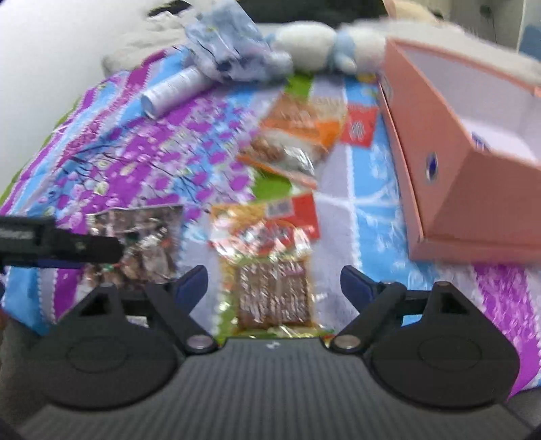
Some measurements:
Give me the range from the camera to the red snack pack at (267, 257). Measure in millimeters. No need to be exact.
The camera is separated from the red snack pack at (267, 257) by 202 mm.

Please report the distance between the lens and the surface at (153, 89). Measure in millimeters. No need to be exact.
The surface at (153, 89) lies at roughly 365 mm from the camera.

Depth estimate for the surface at (235, 93), please. Measure in millimeters. No need to be exact.
Looking through the camera, the surface at (235, 93) is about 409 mm away.

The surface at (145, 47) and the surface at (330, 225): which is further from the camera?
Depth comparison of the surface at (145, 47) and the surface at (330, 225): the farther is the surface at (145, 47).

I'm trying to figure out if the surface at (485, 242) or the surface at (390, 301) is closer to the camera. Which?
The nearer to the camera, of the surface at (485, 242) and the surface at (390, 301), is the surface at (390, 301).

If I'm looking through this camera, how far away is the surface at (260, 249) (millimeters)? No need to be exact.
The surface at (260, 249) sits 207 mm from the camera.

